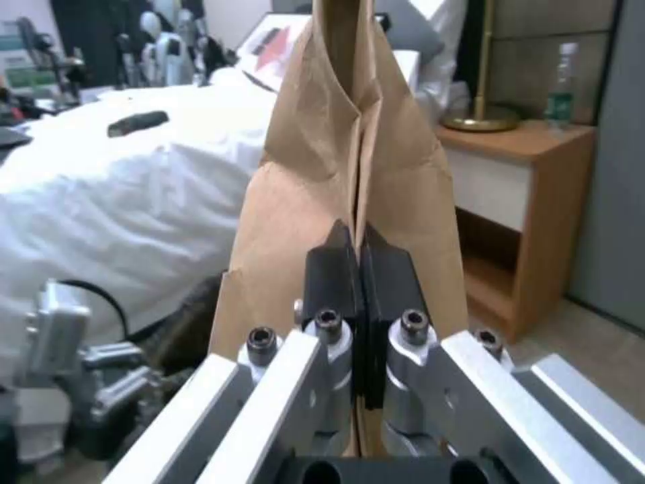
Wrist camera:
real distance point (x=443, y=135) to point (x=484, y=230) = 48.3cm
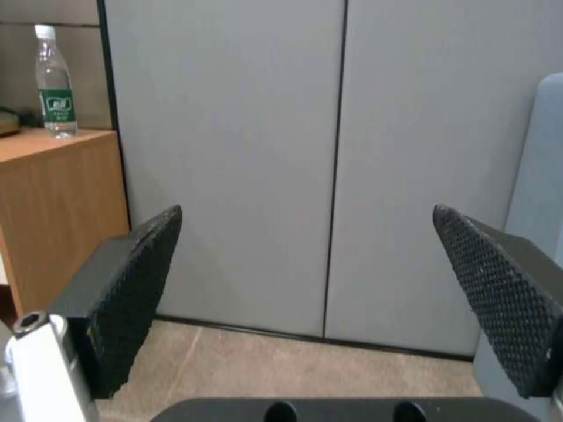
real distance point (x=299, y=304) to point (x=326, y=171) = 29.7cm
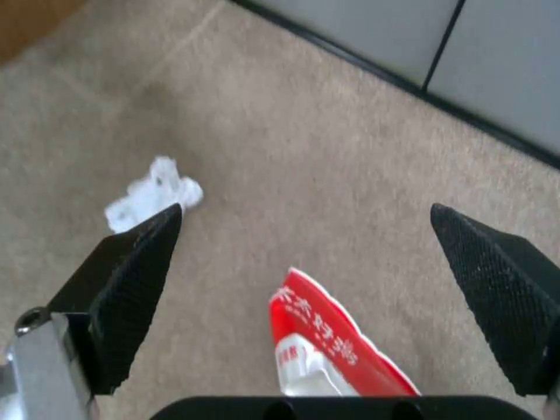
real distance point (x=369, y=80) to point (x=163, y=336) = 39.3cm
